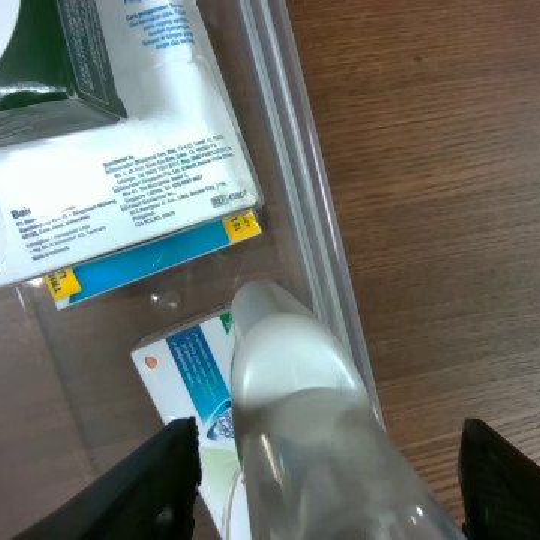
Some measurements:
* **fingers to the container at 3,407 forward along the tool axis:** 95 mm
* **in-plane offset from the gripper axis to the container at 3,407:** left: 146 mm, down: 77 mm
